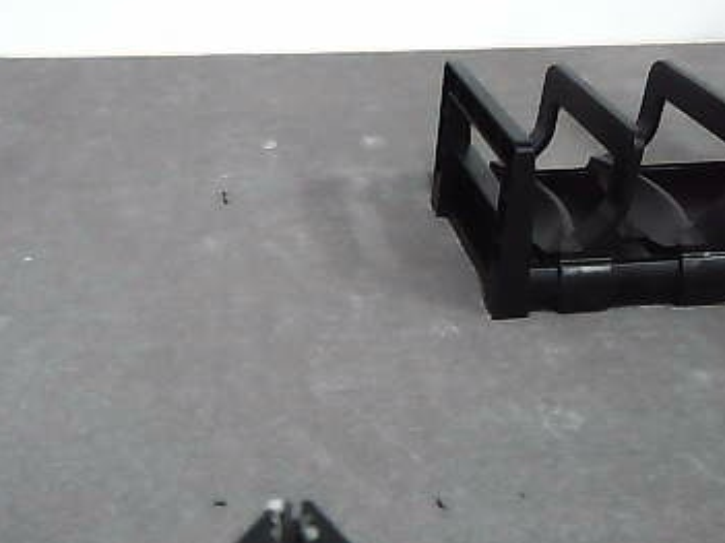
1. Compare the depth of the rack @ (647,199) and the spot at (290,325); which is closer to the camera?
the spot at (290,325)
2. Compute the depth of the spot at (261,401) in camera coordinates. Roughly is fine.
around 14 inches
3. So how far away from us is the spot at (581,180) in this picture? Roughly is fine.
around 21 inches
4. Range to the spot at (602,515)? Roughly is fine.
around 12 inches
